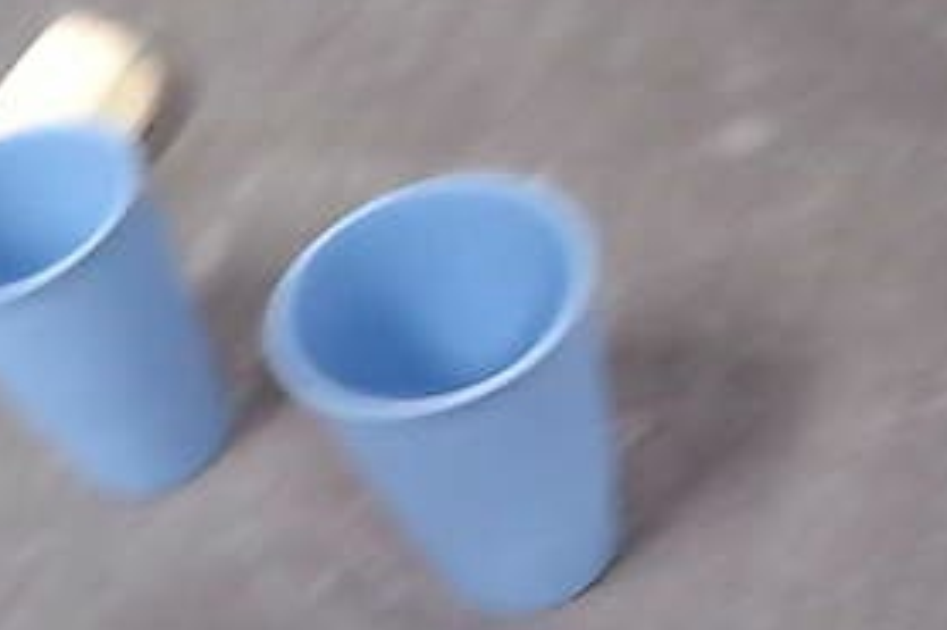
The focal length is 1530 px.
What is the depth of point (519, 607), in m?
0.441
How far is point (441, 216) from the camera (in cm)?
40.8
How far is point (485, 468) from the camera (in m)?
0.378
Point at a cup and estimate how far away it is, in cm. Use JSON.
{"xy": [434, 332], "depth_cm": 43.6}
